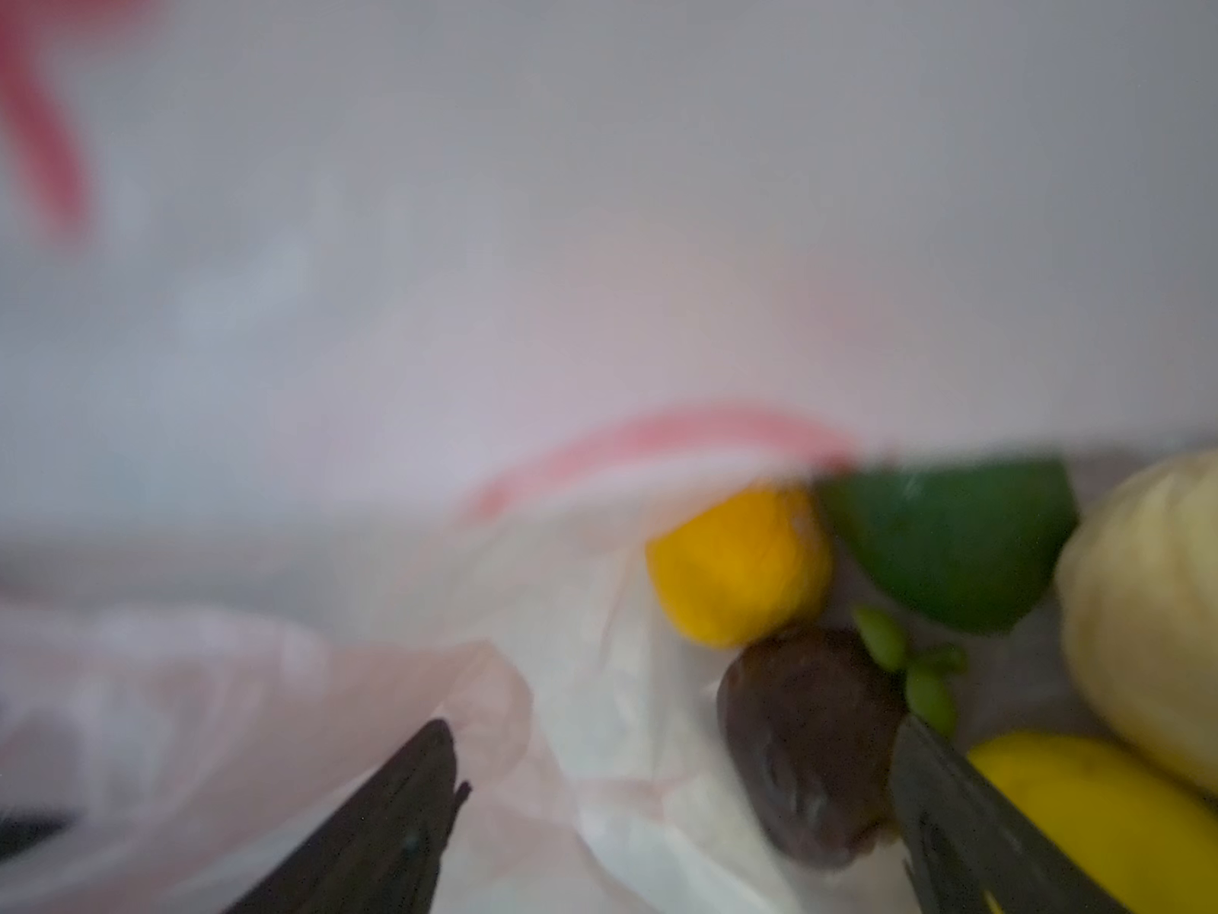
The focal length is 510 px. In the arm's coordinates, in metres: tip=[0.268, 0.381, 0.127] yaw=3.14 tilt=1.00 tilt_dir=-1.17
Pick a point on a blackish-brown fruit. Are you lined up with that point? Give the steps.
Blackish-brown fruit: pixel (811, 752)
Going straight down, the gripper lands at: (779, 727)
Gap right in the image ~ 0.009 m
Gap up in the image ~ -0.005 m
Image right, in the arm's axes = (cos(yaw), sin(yaw)) = (cos(3.14), sin(3.14)) = (-1.000, 0.002)
Image up, in the arm's axes = (-sin(yaw), cos(yaw)) = (-0.002, -1.000)
Move = gap right * image right + gap up * image up = 0.009 * (-1.000, 0.002) + (-0.005) * (-0.002, -1.000) = (-0.009, 0.005) m
Goal = tip + move = (0.268, 0.381) + (-0.009, 0.005) = (0.259, 0.386) m
Distance to move = sqrt((-0.009)**2 + 0.005**2) = 0.010 m
Lined up (within 0.02 m)? 0.010 < 0.02, so yes
